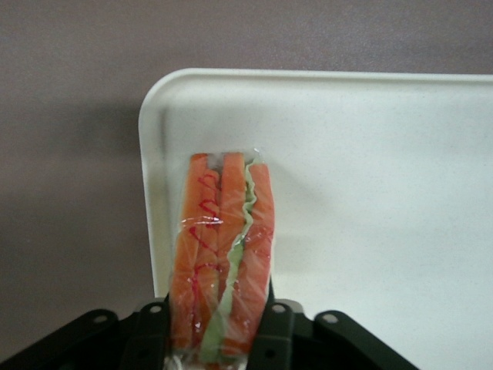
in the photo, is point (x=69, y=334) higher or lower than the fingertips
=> In the photo, point (x=69, y=334) appears lower than the fingertips.
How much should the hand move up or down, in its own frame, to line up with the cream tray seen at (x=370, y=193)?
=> The gripper's vertical error to the cream tray seen at (x=370, y=193), expressed in its own frame, is 1.7 inches up.
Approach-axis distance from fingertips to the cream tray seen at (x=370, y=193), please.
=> Ignoring sideways offset, the cream tray seen at (x=370, y=193) is ahead of the fingertips along the tool axis by 1.5 inches.
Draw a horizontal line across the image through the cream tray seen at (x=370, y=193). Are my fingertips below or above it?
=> In the image, the fingertips are below the cream tray seen at (x=370, y=193).
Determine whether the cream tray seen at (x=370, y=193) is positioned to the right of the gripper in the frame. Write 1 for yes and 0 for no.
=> 1
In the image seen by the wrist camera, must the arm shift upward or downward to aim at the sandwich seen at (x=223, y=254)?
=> In the wrist camera image, pointing straight at the sandwich seen at (x=223, y=254) requires the gripper to move up.
